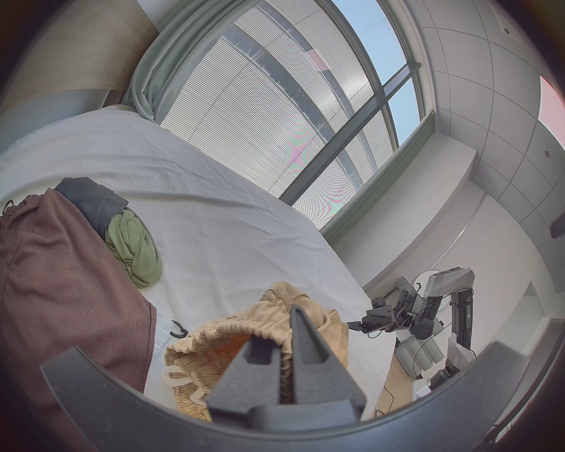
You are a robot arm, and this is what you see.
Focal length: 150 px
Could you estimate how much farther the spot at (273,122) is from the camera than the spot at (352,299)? Close to 1.0 ft.
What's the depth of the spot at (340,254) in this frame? It's 7.0 ft away.
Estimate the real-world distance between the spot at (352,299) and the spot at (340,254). Approximately 4.8 ft.
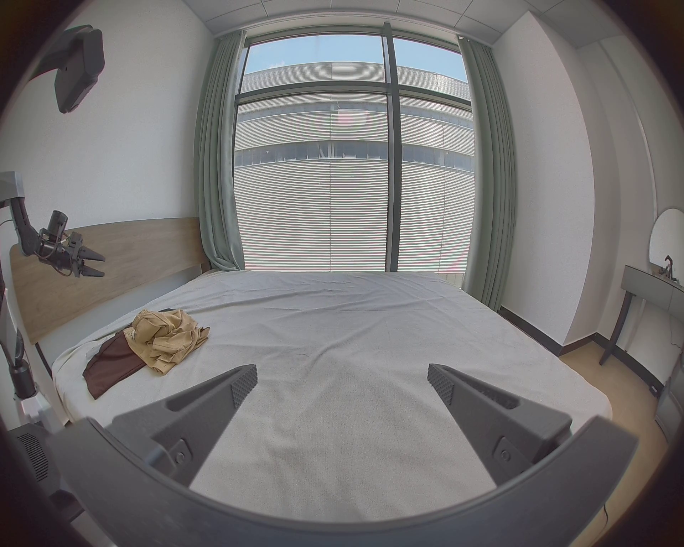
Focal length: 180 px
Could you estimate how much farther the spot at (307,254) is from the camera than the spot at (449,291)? Close to 1.7 ft.
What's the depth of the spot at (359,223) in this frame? It's 4.9 ft away.
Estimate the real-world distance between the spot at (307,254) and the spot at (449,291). Approximately 3.7 ft.
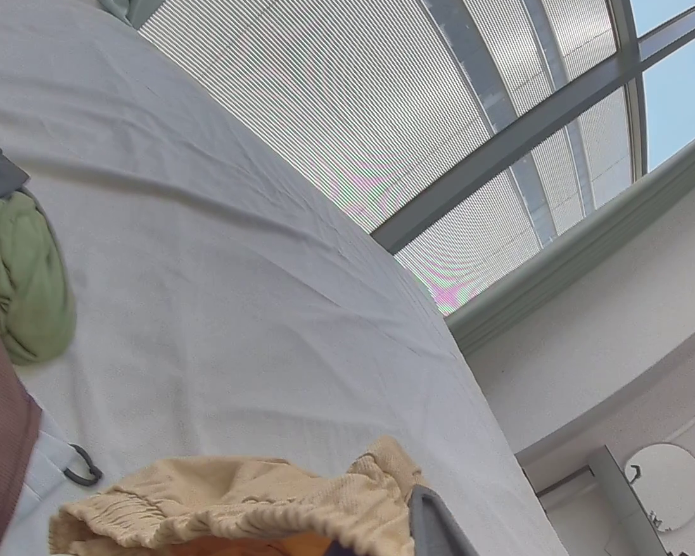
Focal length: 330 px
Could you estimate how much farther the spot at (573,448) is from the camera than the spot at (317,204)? Close to 2.4 ft.
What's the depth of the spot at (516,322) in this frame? It's 6.6 ft away.
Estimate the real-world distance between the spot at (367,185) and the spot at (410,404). Approximately 3.4 ft.
